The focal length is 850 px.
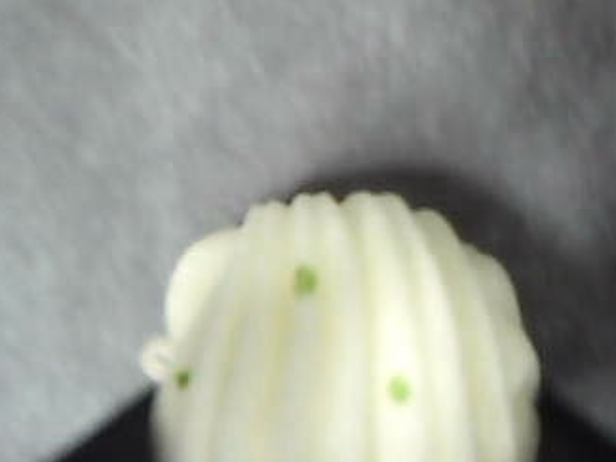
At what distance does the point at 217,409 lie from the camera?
9.5 centimetres

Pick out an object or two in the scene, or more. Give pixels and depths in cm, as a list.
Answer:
- ridged bun (343, 409): 8.9 cm

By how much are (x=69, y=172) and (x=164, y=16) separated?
2.7cm

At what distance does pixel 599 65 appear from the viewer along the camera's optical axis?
4.28 inches

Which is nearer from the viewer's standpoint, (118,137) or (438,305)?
(438,305)

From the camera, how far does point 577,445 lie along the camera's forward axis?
100mm

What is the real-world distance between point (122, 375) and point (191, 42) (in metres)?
0.051

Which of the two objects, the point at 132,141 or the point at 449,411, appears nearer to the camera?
the point at 449,411

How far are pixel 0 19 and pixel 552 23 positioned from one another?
76mm

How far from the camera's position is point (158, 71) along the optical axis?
119 millimetres

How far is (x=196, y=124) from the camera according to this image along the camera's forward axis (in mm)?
120

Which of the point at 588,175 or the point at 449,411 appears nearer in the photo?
the point at 449,411

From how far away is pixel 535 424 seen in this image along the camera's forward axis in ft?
0.331

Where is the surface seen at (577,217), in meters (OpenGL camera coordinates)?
(0.036, 0.002, -0.113)

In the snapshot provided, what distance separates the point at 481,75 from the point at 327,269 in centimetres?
3.6

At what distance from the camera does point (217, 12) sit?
116 millimetres

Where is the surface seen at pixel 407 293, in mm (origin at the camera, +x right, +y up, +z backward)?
(11, -7, -94)

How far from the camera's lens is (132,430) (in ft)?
0.354
